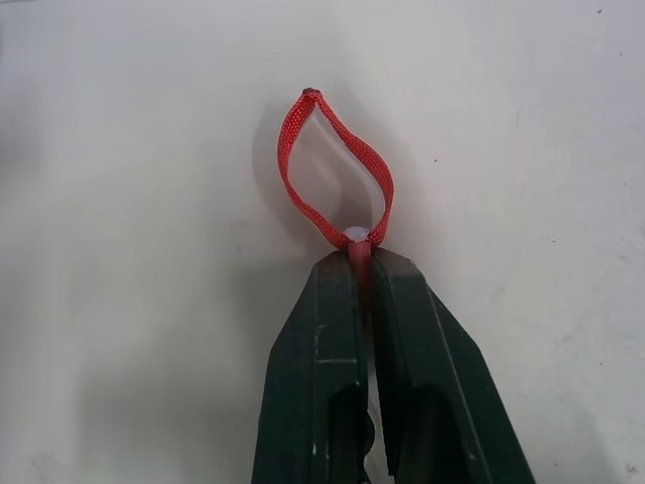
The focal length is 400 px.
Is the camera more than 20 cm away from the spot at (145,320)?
No
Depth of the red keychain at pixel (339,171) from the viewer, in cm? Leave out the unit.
11.0
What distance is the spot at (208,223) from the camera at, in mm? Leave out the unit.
109
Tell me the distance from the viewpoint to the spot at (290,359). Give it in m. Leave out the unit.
0.063
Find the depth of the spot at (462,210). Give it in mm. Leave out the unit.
105
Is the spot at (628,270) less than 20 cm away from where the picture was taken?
Yes
